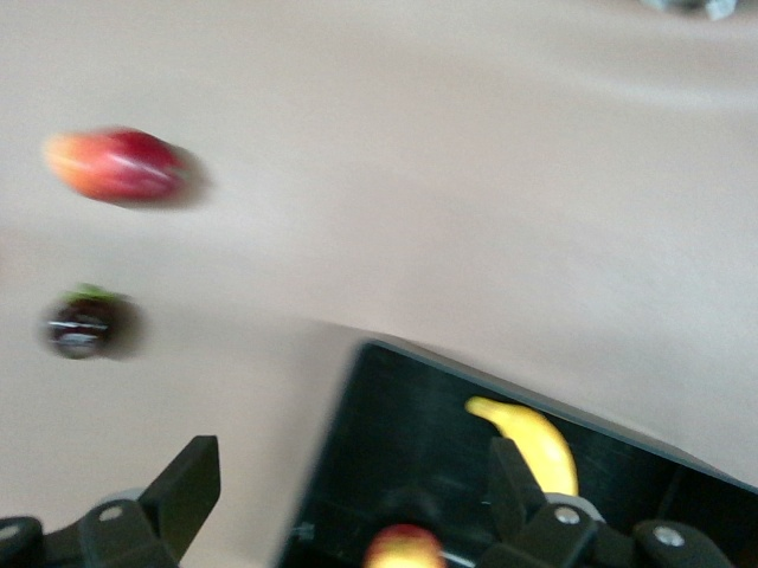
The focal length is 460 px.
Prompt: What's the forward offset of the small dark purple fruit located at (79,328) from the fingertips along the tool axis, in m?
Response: 0.240 m more.

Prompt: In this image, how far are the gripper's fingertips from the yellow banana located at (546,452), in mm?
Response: That's about 278 mm.

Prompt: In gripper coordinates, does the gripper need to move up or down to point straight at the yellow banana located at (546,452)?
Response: It's down in the gripper's frame.

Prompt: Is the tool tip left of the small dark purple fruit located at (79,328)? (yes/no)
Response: No.

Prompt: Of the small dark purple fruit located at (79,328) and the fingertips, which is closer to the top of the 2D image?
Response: The small dark purple fruit located at (79,328) is closer to the top edge than the fingertips.

